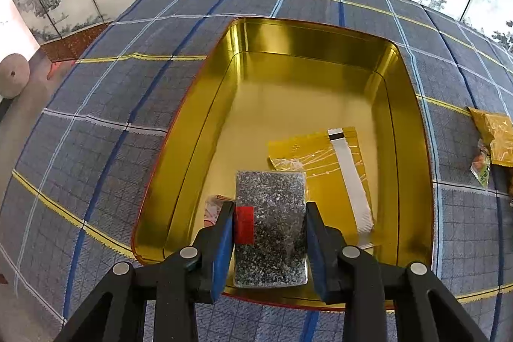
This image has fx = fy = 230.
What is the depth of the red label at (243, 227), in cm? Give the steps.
True size ≈ 1.8 cm
Opposite edges: (243, 205), (243, 244)
Size in the image = 244 - 205 = 39 px
Depth = focal length * true size / size in the image = 230 * 1.8 / 39 = 10.6 cm
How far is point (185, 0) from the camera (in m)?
0.346
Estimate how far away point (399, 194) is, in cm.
16.5
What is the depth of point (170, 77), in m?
0.238
